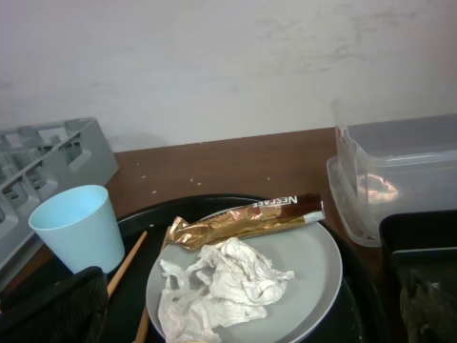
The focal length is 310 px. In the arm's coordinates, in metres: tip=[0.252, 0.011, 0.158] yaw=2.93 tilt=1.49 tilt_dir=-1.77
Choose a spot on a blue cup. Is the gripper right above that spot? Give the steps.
Blue cup: pixel (71, 233)
Spot straight below the gripper: below the image
Offset right in the image ≈ -0.191 m
Offset up in the image ≈ 0.161 m
Image right, in the arm's axes = (cos(yaw), sin(yaw)) = (cos(2.93), sin(2.93)) = (-0.978, 0.210)
Image up, in the arm's axes = (-sin(yaw), cos(yaw)) = (-0.210, -0.978)
Move = offset right × image right + offset up × image up = -0.191 × (-0.978, 0.210) + 0.161 × (-0.210, -0.978) = (0.153, -0.198) m
Goal = tip + move = (0.252, 0.011) + (0.153, -0.198) = (0.405, -0.187) m
Distance to move = √(0.153² + (-0.198)²) = 0.250 m
Lined up (within 0.02 m)? 0.250 ≥ 0.02, so no
